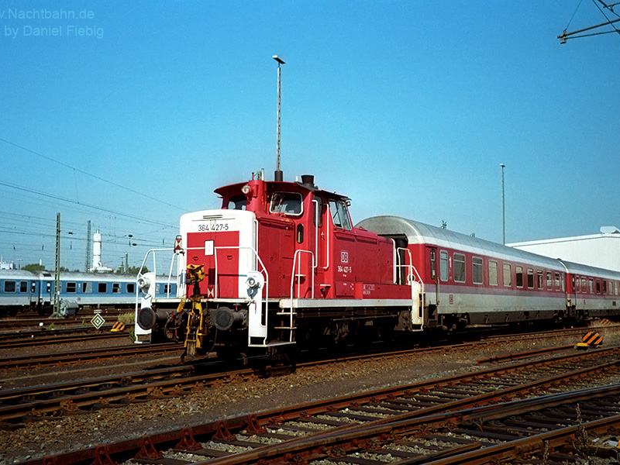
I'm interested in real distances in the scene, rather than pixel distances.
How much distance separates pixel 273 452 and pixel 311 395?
3.88 metres

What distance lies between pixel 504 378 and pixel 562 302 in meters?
17.6

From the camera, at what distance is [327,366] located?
38.8 feet

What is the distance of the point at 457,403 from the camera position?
7.72 m

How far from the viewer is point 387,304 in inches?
527

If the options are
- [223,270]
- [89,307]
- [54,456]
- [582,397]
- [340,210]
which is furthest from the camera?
[89,307]

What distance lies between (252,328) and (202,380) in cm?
130

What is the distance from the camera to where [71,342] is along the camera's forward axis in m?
18.8

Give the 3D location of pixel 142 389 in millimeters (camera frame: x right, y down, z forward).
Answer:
(-2652, 2480, 8669)

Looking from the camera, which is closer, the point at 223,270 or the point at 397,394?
the point at 397,394

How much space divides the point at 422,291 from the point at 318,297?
4.33 metres

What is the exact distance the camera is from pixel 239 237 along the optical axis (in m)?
10.1

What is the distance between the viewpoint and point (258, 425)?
6464mm

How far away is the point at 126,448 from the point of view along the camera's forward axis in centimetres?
534

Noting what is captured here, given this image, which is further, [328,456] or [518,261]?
[518,261]

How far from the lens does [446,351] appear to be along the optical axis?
15.7 metres

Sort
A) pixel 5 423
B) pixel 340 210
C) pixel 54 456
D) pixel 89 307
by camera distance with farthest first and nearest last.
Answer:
1. pixel 89 307
2. pixel 340 210
3. pixel 5 423
4. pixel 54 456

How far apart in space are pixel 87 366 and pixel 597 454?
35.6 feet

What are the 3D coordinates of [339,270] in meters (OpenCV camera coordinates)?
(0.62, 0.82, 11.83)

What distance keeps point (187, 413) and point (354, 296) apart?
5.44 meters

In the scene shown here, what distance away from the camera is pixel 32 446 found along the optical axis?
235 inches

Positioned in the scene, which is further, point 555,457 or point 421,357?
point 421,357

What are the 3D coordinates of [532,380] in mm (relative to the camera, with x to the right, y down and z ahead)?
(4119, 2746, 10314)
